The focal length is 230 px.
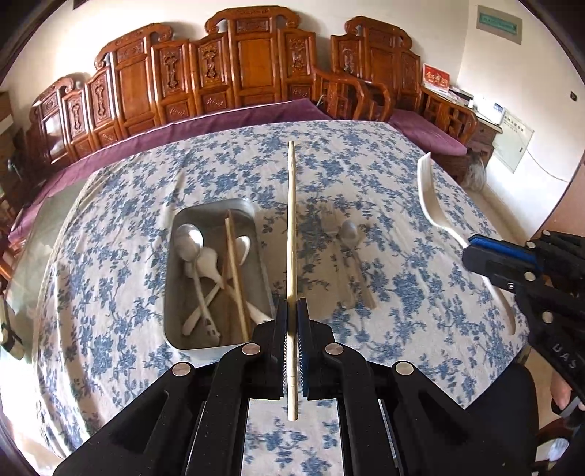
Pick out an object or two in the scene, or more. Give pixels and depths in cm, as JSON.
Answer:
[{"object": "counter", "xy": [384, 175], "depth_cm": 46.2}, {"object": "metal spoon", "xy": [348, 234], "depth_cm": 33.3}]

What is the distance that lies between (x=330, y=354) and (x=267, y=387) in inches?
1.03

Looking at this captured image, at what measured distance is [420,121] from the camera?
1045mm

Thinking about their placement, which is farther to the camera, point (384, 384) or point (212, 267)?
point (212, 267)

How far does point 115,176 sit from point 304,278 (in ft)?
1.950

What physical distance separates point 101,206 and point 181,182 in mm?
232

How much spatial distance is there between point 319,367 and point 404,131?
110.1 cm

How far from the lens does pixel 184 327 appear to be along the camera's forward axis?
0.804ft

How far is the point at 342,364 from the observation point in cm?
7.0

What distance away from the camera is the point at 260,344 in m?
0.087

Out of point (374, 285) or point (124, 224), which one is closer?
point (374, 285)

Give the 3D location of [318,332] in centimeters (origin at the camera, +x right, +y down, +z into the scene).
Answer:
(1.1, 3.6, 9.2)

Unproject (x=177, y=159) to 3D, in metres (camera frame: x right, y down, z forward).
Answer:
(-0.298, -0.234, 0.498)

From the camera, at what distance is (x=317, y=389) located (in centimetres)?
6.6

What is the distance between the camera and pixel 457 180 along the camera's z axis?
42.62 inches

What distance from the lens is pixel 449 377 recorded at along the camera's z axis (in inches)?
8.26

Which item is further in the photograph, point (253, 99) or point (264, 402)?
point (253, 99)

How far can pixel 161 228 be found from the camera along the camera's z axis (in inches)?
13.81
